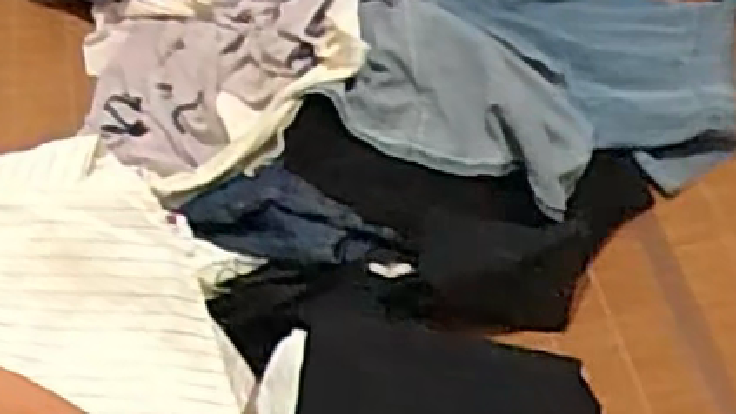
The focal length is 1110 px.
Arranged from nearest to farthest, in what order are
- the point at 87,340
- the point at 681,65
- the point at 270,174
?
the point at 87,340, the point at 270,174, the point at 681,65

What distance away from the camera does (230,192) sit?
110.9 cm

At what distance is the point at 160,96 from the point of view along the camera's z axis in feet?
4.155

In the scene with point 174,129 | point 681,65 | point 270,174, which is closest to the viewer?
point 270,174

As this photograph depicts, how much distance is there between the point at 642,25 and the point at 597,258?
37.7cm

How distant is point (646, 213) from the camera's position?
121.8 centimetres

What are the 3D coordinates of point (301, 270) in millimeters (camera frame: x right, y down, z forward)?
(-62, 59, 1030)

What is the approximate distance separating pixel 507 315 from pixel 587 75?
1.101ft

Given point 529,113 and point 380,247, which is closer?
point 380,247

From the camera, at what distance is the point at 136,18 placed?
1.360m

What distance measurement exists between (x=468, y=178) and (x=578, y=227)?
119 mm

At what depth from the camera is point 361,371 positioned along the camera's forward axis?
98.8 cm

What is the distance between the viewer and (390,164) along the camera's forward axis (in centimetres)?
113.4

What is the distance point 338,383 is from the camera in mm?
988

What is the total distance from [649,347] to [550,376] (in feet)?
0.671

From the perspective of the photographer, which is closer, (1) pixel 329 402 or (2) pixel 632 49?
(1) pixel 329 402

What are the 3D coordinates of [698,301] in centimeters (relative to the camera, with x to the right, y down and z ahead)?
(33.5, 9.6, 115.9)

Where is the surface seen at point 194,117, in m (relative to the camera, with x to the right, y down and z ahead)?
(-0.195, -0.101, 1.234)

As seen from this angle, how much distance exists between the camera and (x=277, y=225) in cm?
105.5

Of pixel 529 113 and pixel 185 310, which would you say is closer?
pixel 185 310

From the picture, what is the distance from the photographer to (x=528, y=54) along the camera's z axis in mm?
1292

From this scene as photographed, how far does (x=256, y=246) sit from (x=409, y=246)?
0.156 metres

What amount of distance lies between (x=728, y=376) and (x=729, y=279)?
115 mm
